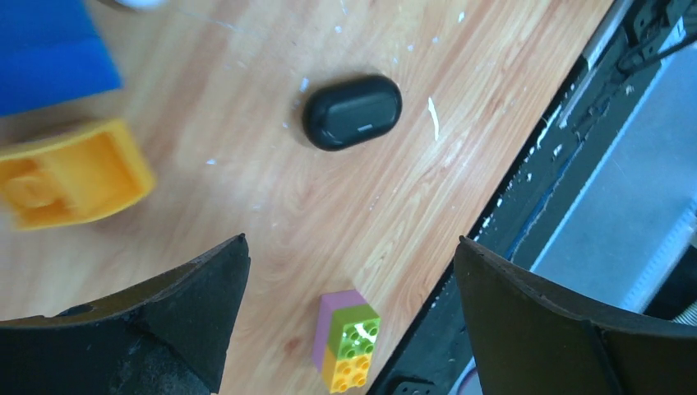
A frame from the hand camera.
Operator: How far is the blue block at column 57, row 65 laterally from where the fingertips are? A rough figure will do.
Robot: 4 inches to the left
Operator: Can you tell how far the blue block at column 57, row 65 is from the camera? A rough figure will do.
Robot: 5 inches
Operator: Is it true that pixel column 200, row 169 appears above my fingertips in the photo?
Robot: yes
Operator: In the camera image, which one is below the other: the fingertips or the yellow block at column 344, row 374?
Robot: the yellow block at column 344, row 374
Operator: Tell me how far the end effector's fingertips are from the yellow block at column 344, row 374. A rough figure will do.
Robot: 6 inches
